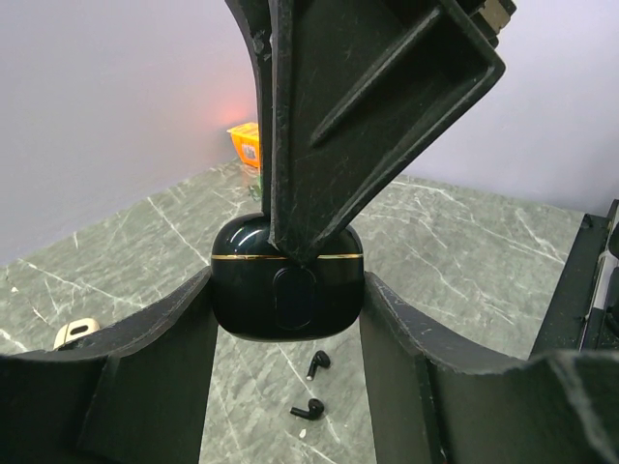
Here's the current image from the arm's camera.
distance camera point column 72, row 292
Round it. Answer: 53 cm
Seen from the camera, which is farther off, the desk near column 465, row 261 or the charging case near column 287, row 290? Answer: The desk
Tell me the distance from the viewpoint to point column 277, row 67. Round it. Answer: 10 cm
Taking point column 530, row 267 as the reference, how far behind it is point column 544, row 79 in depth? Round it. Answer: 8 cm
